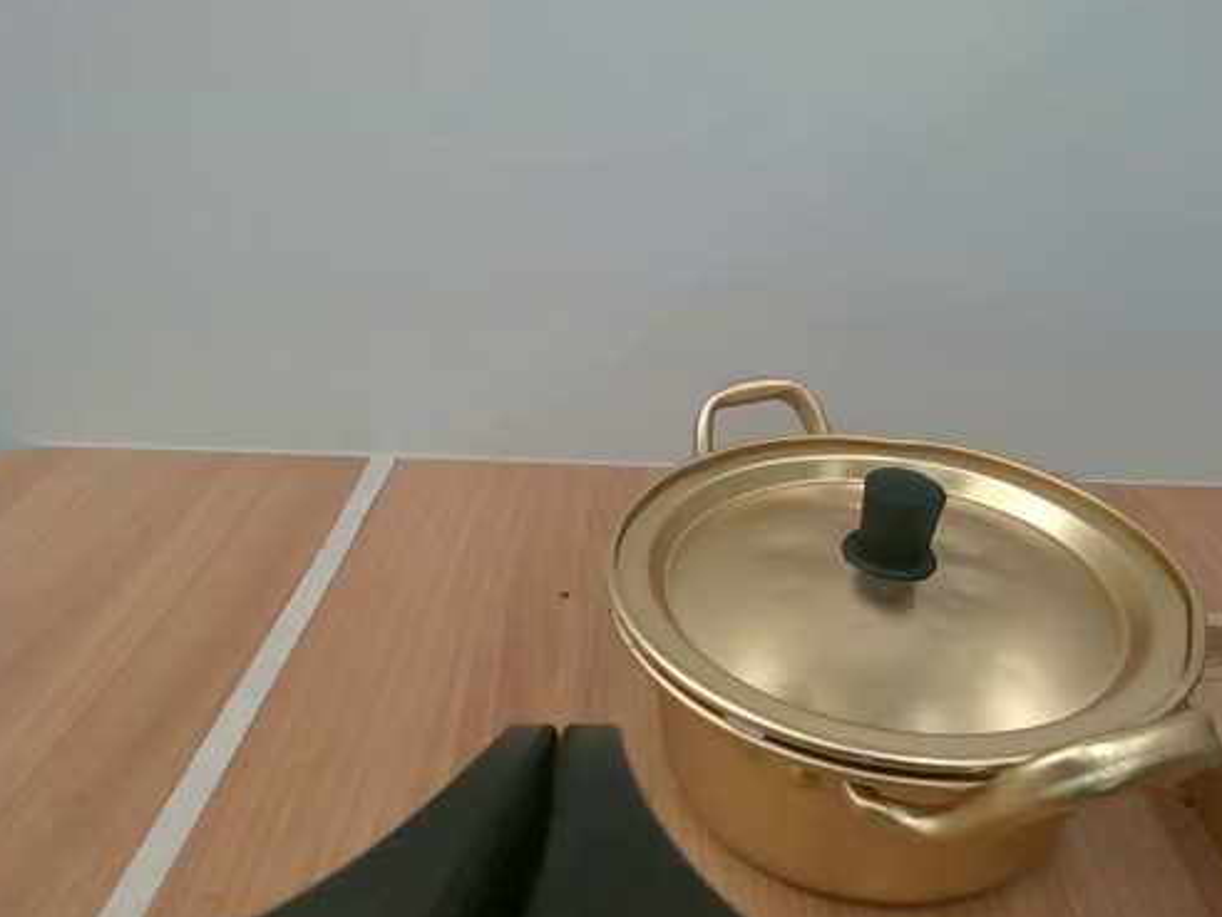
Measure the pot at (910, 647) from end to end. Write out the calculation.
Actual size: about 16.0 cm
Edges: (609, 566), (1189, 774)
Apparent size = sqrt((1189 - 609)^2 + (774 - 566)^2) = 616 px
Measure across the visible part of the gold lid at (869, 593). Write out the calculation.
Actual size: about 16.6 cm
Edges: (632, 510), (1181, 702)
Apparent size = sqrt((1181 - 632)^2 + (702 - 510)^2) = 582 px
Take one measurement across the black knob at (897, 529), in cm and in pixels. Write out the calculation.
Actual size: about 3.1 cm
Edges: (881, 577), (916, 473)
Apparent size = sqrt((916 - 881)^2 + (577 - 473)^2) = 110 px
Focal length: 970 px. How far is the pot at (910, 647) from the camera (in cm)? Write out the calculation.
Depth = focal length * actual size / apparent size = 970 * 16.0 / 616 = 25.2 cm
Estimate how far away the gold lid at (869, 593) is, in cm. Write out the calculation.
Depth = focal length * actual size / apparent size = 970 * 16.6 / 582 = 27.7 cm
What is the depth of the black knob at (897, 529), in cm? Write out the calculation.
Depth = focal length * actual size / apparent size = 970 * 3.1 / 110 = 27.3 cm
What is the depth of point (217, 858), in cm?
28.1
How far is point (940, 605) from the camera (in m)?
0.267
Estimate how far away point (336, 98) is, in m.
0.409
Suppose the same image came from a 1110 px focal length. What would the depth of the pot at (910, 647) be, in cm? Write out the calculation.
Depth = focal length * actual size / apparent size = 1110 * 16.0 / 616 = 28.8 cm
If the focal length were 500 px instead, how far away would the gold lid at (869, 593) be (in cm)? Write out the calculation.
Depth = focal length * actual size / apparent size = 500 * 16.6 / 582 = 14.3 cm
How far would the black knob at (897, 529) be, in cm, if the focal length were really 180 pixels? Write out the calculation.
Depth = focal length * actual size / apparent size = 180 * 3.1 / 110 = 5.1 cm
